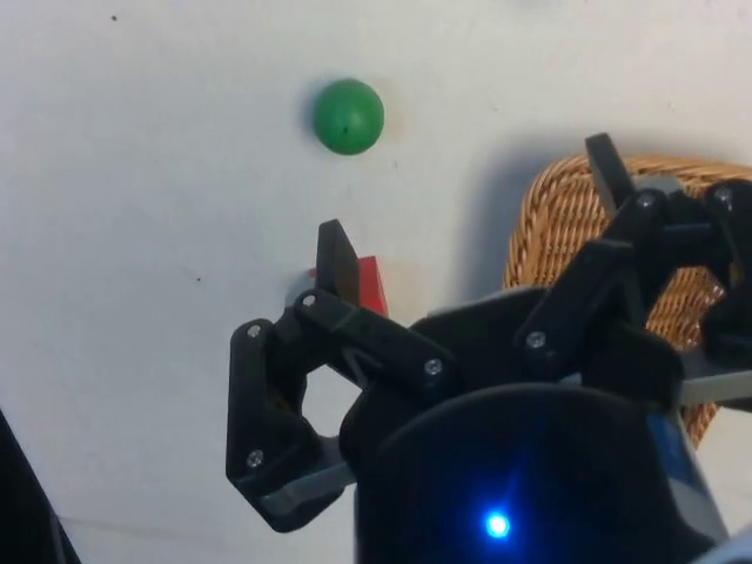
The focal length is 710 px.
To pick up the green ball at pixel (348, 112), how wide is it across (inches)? ~1.6 in
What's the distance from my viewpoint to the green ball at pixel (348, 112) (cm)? ~41.5 cm
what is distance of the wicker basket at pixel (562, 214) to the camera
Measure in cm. ~49.0 cm
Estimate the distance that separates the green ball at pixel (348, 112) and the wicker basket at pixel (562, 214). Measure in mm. ~170 mm
